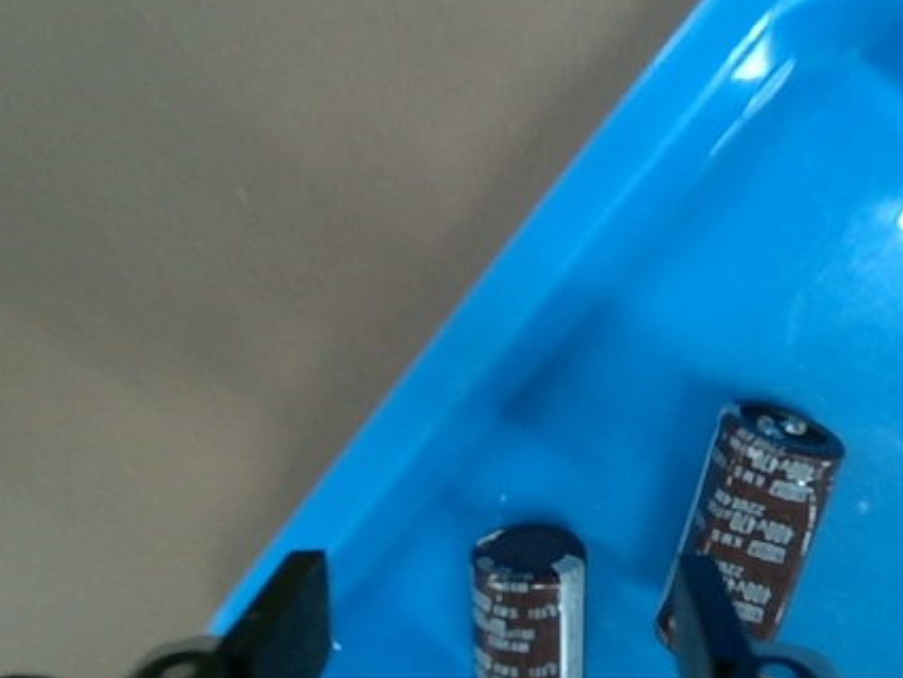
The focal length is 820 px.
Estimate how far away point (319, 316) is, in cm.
22.2
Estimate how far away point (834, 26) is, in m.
0.171
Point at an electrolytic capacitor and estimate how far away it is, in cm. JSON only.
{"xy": [528, 571], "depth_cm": 20.2}
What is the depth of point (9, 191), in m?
0.228
